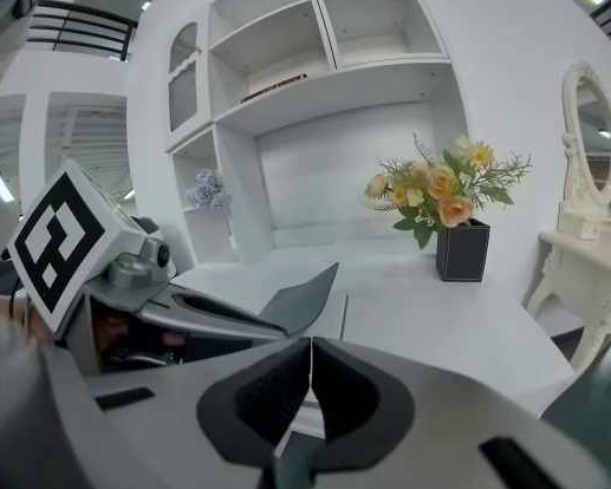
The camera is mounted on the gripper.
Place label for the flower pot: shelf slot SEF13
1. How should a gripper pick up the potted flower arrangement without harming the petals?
Grip the pot gently, keeping it upright.
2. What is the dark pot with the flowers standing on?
The white desk.
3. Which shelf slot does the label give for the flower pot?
The label gives shelf slot SEF13.
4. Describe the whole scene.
A gripper reaches toward a white desk with shelves and a cabinet above it. A dark pot of orange and yellow flowers stands on the desk, and some purple flowers sit in a side shelf. To the right is a white dressing table with an ornate oval mirror.
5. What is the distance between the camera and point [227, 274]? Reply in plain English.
58.1cm or so.
